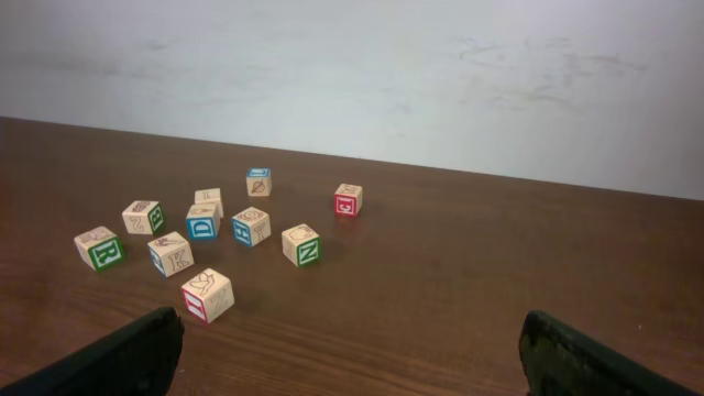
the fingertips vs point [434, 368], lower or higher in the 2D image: higher
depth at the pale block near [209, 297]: 11.8 inches
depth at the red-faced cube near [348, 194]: 18.2 inches
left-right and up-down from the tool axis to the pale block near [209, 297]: 4.7 inches to the left, 5.2 inches down
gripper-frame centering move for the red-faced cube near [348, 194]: 0.1 inches to the left, 4.6 inches down
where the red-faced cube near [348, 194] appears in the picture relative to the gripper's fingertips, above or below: above
